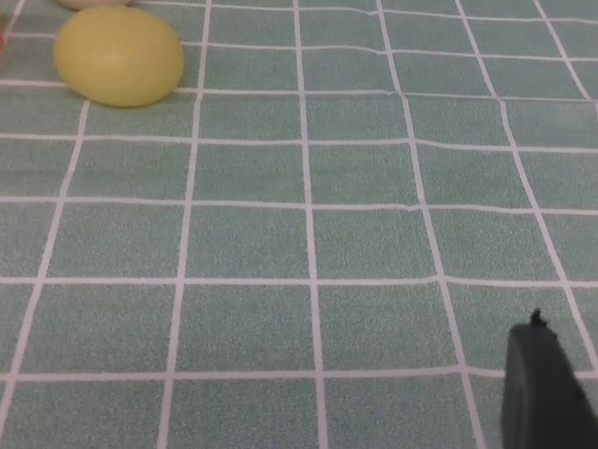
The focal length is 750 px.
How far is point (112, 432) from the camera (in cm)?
22.8
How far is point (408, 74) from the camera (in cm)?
37.8
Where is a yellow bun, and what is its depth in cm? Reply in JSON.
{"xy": [119, 50], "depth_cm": 32.4}
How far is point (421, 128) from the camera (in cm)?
34.7
